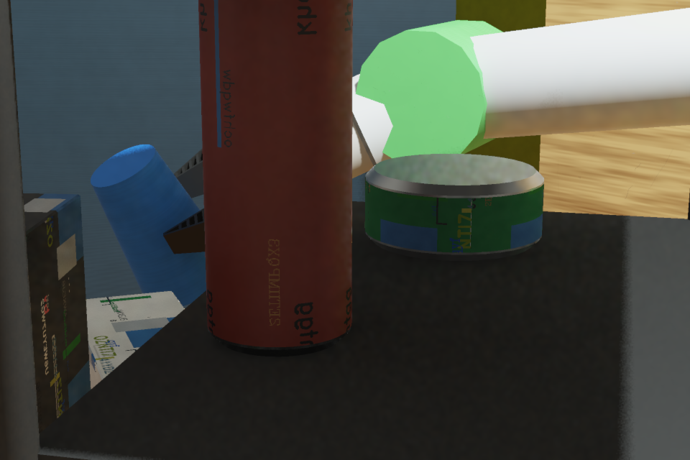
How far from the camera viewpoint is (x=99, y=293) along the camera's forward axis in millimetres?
2858

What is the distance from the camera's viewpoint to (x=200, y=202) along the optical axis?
280.0cm

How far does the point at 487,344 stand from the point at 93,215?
2464mm

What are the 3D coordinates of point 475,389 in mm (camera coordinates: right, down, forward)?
(43, 52, 392)

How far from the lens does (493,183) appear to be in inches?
21.13

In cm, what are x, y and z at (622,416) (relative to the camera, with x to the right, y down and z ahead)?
(8.6, 5.8, 37.0)

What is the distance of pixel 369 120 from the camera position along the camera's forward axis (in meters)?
0.88

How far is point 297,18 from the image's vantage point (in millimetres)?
389

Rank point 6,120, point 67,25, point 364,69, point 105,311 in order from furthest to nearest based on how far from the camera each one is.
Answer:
point 67,25 → point 364,69 → point 105,311 → point 6,120

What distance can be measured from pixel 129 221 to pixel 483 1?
6.118ft

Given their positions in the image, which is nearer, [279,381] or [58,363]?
[279,381]

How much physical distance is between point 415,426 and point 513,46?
1.707ft

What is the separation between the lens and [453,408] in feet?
1.23

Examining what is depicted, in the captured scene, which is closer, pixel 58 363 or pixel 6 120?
pixel 6 120

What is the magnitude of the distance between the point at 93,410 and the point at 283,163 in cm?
10.1

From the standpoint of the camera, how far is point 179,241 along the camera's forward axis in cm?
88.4

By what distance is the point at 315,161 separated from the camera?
15.88 inches
